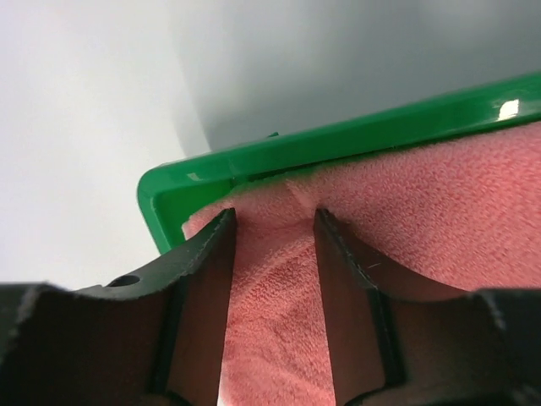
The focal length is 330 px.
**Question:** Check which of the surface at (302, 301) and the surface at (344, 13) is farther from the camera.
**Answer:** the surface at (344, 13)

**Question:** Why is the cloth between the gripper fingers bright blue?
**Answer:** The cloth isn't blue; it's pink.

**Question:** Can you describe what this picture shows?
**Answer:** Two dark gripper fingers reach toward a pink cloth that lies in and over the edge of a green tray on a pale surface.

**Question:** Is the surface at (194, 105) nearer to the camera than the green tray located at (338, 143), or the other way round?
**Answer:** the green tray located at (338, 143)

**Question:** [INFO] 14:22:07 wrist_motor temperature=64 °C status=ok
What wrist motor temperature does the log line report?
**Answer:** 64 °C

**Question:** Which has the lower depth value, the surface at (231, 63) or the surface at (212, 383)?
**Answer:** the surface at (212, 383)

